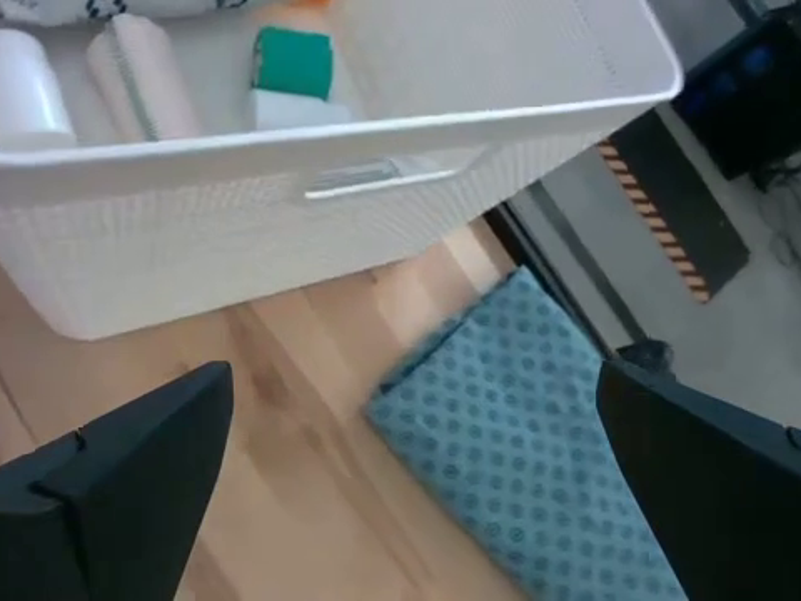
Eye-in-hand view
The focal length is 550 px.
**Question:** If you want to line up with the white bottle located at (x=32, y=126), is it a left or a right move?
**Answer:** Left.

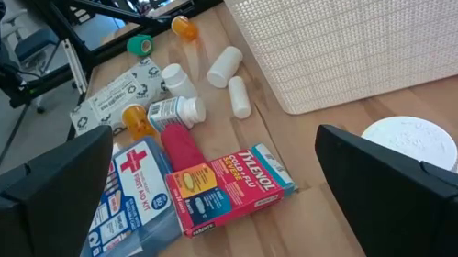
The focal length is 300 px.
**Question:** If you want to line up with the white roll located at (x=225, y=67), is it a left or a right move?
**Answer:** Right.

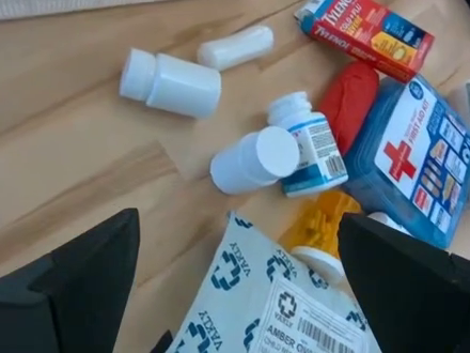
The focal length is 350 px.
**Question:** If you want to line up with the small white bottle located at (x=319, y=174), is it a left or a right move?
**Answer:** Right.

